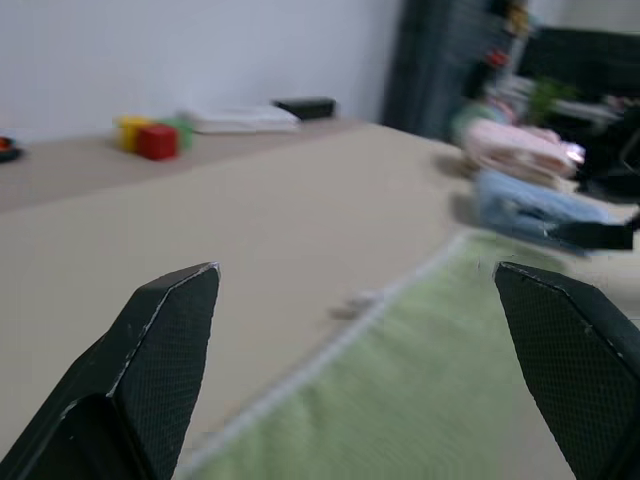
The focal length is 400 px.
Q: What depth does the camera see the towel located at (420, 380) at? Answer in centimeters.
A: Estimated at 23.9 cm.
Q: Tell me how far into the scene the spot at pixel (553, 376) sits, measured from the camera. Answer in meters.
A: The depth is 0.077 m.
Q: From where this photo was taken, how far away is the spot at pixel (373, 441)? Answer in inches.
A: Roughly 7.8 in from the viewpoint.
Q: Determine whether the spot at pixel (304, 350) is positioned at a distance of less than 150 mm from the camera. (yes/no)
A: no
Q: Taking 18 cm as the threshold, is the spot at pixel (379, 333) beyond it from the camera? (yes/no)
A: yes
